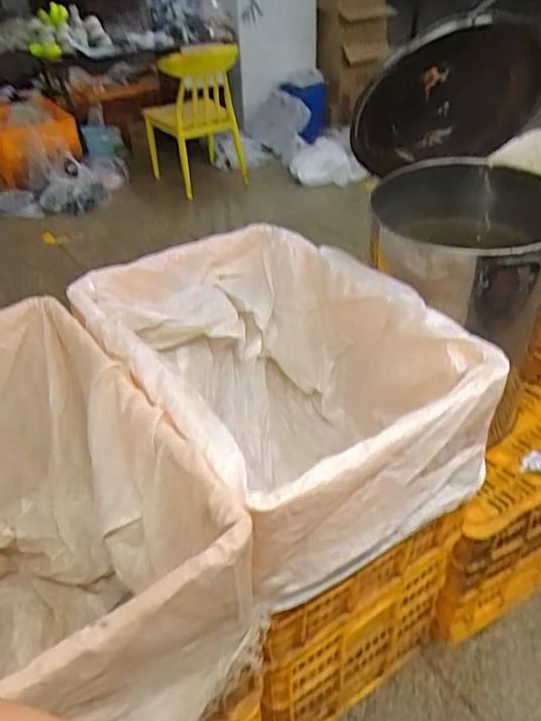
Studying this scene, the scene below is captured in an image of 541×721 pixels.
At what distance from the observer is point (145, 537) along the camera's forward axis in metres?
0.787

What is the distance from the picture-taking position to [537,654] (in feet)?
4.342

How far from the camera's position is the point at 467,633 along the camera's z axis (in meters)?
1.340

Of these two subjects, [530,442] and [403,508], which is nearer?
[403,508]

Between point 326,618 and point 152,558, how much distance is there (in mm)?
332

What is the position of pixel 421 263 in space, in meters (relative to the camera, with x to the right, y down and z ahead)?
(0.278, -0.180, 1.067)

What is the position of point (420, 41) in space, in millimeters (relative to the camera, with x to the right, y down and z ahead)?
(259, -551, 1001)

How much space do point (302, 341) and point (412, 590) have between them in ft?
1.775

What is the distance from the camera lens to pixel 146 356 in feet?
2.965

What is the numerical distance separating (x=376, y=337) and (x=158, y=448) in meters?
0.509

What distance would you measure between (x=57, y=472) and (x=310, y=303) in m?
0.590

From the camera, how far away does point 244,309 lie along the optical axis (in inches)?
49.64

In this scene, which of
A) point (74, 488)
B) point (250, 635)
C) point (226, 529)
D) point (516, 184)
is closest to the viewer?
point (226, 529)

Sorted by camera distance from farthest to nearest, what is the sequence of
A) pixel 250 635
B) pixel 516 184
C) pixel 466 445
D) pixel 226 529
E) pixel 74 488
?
1. pixel 516 184
2. pixel 74 488
3. pixel 466 445
4. pixel 250 635
5. pixel 226 529

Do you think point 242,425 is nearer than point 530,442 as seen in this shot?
Yes

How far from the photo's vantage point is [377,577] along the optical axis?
0.972m

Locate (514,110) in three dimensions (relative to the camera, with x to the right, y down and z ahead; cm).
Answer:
(50.0, -51.2, 118.7)

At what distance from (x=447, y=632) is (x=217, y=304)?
906 mm

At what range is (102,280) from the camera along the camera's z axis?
1179 millimetres

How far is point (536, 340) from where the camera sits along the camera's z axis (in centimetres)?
150.9

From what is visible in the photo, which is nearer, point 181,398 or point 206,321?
point 181,398

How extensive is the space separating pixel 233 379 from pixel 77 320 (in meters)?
0.343

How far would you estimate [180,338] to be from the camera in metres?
1.239
